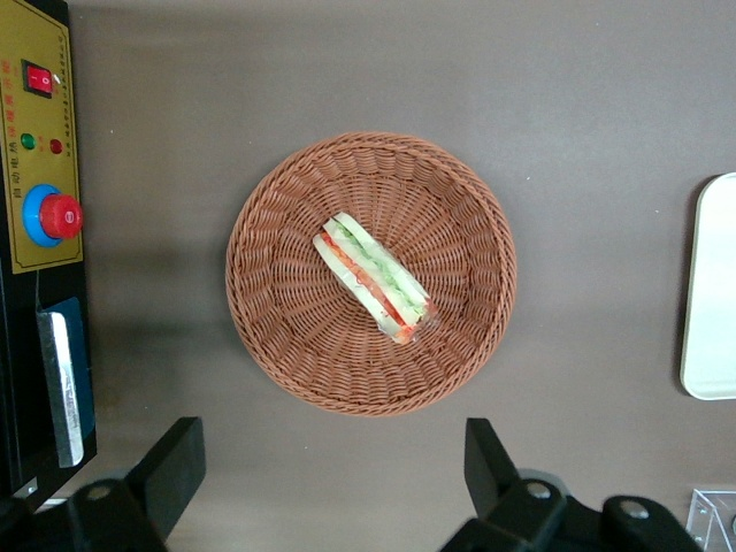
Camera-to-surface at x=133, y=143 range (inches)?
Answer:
About 18 inches
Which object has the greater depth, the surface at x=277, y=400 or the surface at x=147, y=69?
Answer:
The surface at x=277, y=400
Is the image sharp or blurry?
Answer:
Mostly sharp.
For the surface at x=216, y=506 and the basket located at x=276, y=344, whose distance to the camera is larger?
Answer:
The surface at x=216, y=506
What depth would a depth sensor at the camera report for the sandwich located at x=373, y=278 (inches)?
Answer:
About 16 inches
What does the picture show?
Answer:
A wrapped sandwich lies in a round wicker basket on a grey surface, with a yellow and black control panel at the left, part of a white object at the right and black gripper fingers at the bottom.
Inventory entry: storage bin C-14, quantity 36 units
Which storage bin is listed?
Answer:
The listed storage bin is C-14.
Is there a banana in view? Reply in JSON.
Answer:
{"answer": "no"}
